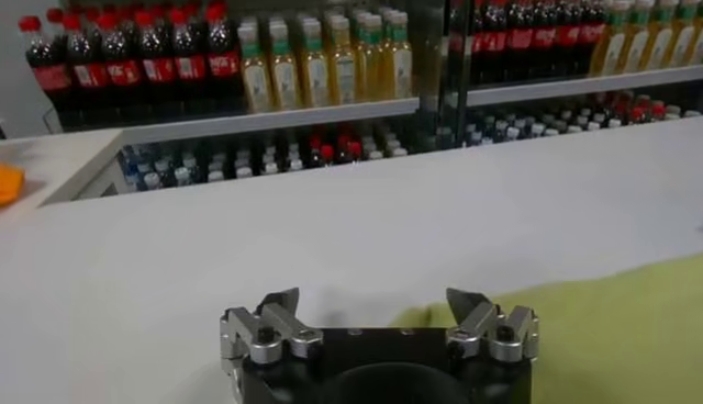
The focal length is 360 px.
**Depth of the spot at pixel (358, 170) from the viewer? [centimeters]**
42.8 cm.

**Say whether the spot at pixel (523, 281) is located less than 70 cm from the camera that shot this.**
Yep.

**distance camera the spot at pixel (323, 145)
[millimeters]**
1016 mm.

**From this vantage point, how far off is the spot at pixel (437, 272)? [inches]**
10.8 in.

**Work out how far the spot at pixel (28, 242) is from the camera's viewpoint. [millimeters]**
334 mm.

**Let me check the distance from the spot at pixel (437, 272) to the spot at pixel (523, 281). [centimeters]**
6.1 cm.

